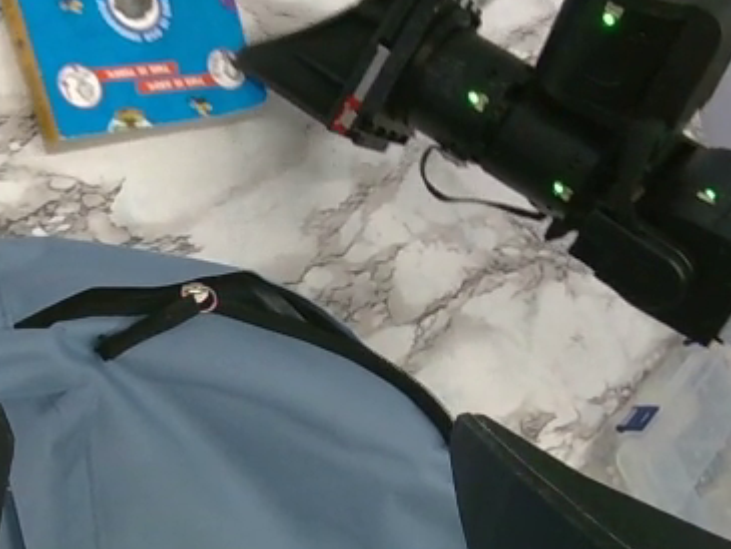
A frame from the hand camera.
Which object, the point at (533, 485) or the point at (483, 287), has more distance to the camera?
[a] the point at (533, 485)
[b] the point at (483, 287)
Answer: b
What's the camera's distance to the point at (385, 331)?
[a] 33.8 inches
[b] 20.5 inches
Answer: b
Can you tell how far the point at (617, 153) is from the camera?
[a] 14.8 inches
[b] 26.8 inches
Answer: a
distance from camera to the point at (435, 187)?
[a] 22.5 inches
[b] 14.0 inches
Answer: a
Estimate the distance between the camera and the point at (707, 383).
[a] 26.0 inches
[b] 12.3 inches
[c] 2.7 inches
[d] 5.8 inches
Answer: a
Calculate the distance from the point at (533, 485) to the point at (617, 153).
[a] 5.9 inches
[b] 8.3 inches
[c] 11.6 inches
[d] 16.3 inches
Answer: c
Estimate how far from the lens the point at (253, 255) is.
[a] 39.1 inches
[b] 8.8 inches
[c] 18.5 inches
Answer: c
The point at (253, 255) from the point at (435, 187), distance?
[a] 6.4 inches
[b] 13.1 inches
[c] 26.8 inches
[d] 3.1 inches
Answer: a
